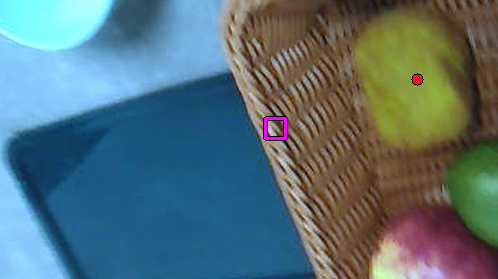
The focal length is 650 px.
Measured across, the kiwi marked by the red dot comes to 0.05 metres.
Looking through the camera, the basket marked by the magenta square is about 0.34 metres away.
